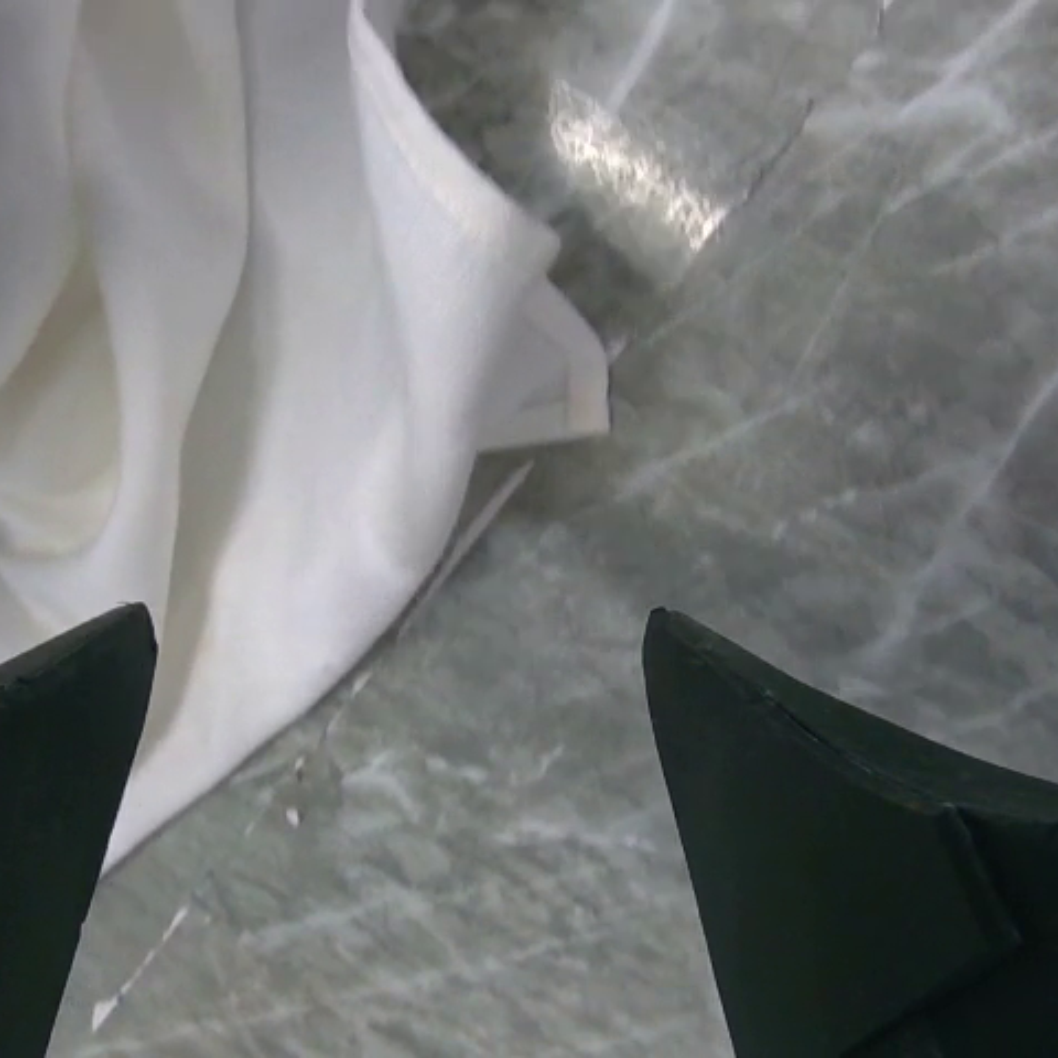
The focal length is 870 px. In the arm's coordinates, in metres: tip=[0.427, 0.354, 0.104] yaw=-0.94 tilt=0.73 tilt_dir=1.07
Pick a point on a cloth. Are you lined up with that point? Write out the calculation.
Cloth: pixel (258, 314)
Where the gripper would land if lowered vertically: (520, 529)
Error right in the image ~ -0.073 m
Error up in the image ~ 0.054 m
Image right, in the arm's axes = (cos(yaw), sin(yaw)) = (cos(-0.94), sin(-0.94)) = (0.590, -0.808)
Image up, in the arm's axes = (-sin(yaw), cos(yaw)) = (0.808, 0.590)
Move = error right * image right + error up * image up = -0.073 * (0.590, -0.808) + 0.054 * (0.808, 0.590) = (0.001, 0.091) m
New position = tip + move = (0.427, 0.354) + (0.001, 0.091) = (0.428, 0.445) m
Distance to move = sqrt(0.001**2 + 0.091**2) = 0.091 m
Lined up (within 0.02 m)? 0.091 >= 0.02, so no
